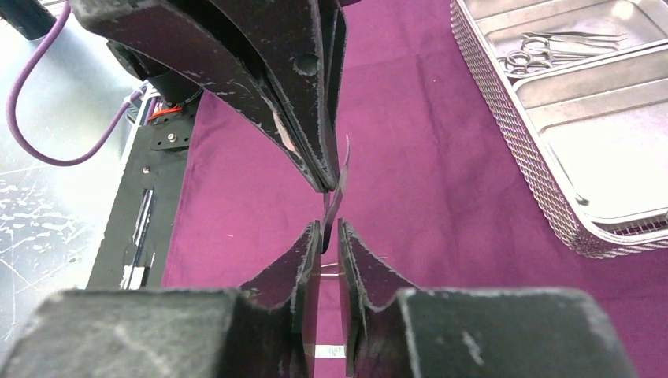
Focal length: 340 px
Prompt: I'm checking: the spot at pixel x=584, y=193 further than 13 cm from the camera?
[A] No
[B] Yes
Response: [B]

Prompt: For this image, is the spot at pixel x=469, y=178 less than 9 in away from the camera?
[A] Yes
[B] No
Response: [B]

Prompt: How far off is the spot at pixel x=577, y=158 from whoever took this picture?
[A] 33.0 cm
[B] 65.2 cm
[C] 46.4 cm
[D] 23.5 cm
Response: [A]

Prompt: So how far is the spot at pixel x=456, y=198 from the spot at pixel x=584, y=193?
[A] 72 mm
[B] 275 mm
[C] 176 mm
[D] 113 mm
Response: [D]

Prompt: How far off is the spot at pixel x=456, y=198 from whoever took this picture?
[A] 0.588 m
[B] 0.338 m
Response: [B]

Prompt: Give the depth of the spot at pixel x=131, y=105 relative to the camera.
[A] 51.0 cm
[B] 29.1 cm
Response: [A]

